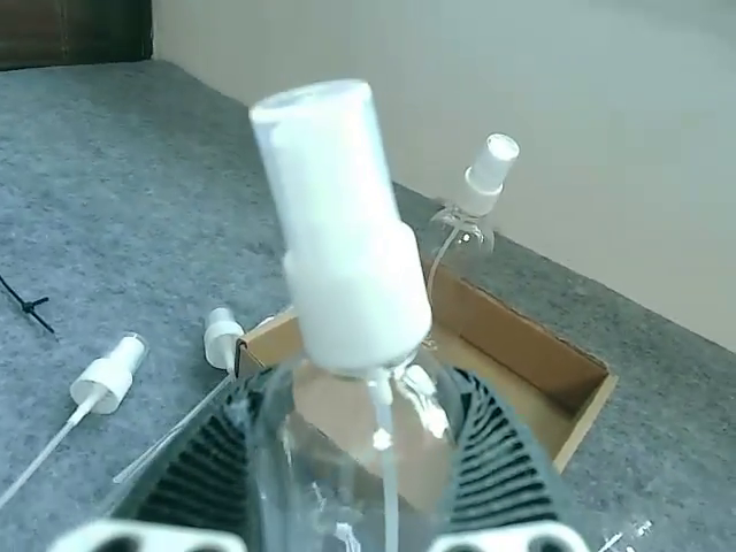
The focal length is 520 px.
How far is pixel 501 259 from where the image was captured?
462mm

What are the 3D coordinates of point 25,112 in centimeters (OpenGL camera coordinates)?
(-34.3, 15.9, -50.0)

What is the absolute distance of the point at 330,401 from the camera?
0.304 feet

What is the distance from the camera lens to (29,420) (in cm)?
24.5

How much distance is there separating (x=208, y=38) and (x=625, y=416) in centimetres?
60.3

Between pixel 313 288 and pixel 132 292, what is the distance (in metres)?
0.29

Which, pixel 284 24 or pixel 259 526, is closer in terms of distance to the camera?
pixel 259 526

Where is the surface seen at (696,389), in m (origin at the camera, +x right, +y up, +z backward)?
(0.226, -0.081, -0.372)

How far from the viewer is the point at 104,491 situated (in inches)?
8.88

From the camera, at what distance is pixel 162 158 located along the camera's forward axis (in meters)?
0.48

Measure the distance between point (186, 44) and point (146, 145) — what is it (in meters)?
0.23

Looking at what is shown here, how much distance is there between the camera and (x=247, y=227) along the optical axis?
41.7 centimetres

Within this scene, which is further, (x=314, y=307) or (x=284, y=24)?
(x=284, y=24)

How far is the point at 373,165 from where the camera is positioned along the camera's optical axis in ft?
0.26

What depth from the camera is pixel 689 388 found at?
37.2 centimetres

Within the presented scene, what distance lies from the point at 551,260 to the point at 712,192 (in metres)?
0.14
